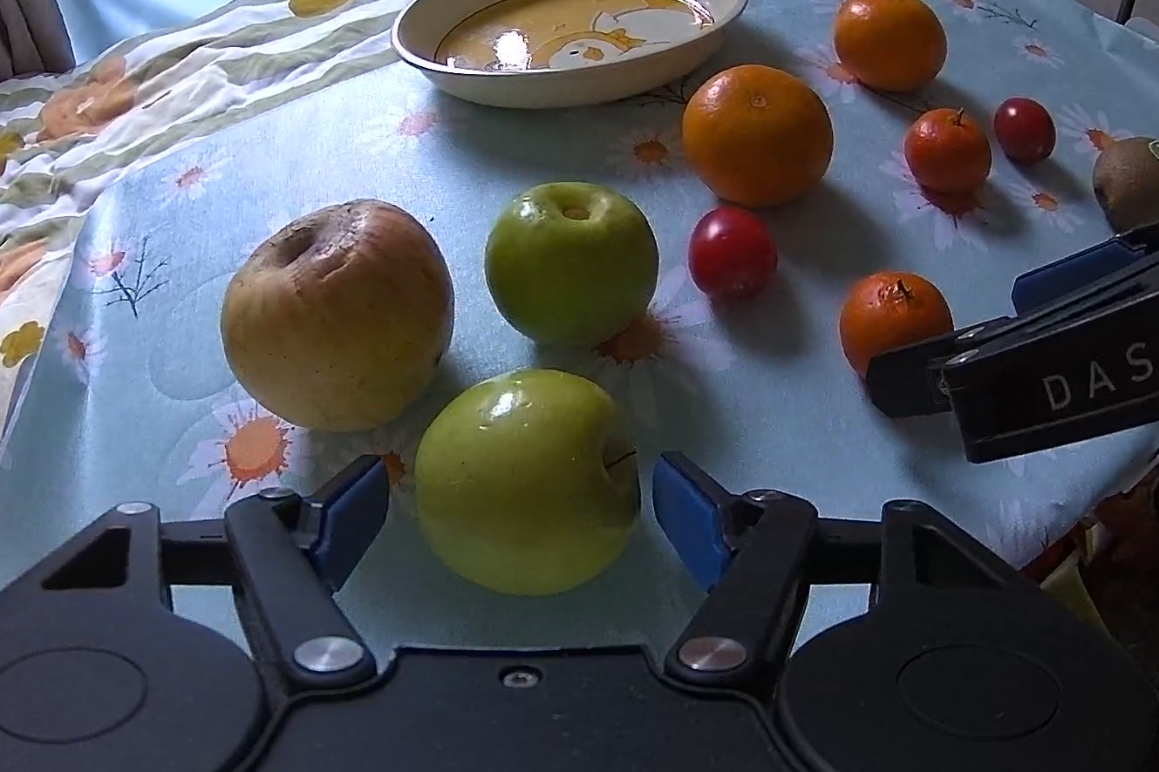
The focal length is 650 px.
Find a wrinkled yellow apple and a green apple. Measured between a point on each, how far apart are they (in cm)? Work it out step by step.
Wrinkled yellow apple: at (339, 311), depth ~ 16.8 cm
Green apple: at (528, 500), depth ~ 13.0 cm
Difference in the image plane ~ 6.3 cm
Depth difference = 16.8 - 13.0 = 3.8 cm
Total distance = sqrt(difference in the image plane**2 + depth difference**2) = sqrt(6.3**2 + 3.8**2) = 7.4 cm
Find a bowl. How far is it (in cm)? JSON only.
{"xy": [586, 20], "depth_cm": 36.3}
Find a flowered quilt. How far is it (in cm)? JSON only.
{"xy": [5, 162], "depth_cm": 88.5}
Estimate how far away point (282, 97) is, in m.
0.831
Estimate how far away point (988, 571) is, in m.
0.070
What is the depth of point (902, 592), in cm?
6.8
